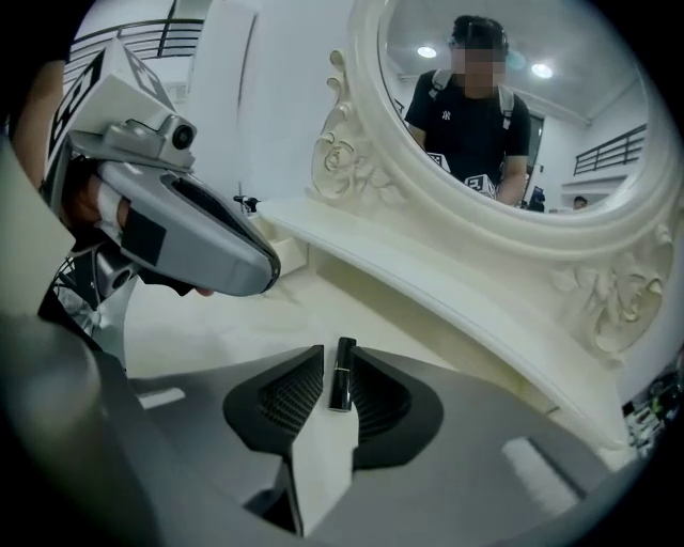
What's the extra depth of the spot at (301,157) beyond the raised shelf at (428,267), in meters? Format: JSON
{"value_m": 0.216}
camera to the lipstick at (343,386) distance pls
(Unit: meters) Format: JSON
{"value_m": 0.131}
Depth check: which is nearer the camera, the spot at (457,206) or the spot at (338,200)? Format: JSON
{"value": "spot at (457,206)"}
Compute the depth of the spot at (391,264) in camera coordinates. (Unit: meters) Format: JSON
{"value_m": 0.169}
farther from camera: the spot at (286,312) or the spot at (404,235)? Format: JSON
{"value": "spot at (404,235)"}
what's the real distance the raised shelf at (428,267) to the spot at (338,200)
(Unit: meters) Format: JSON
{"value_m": 0.213}
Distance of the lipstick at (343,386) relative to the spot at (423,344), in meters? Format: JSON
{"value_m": 0.122}
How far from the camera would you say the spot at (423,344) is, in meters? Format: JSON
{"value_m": 0.189}
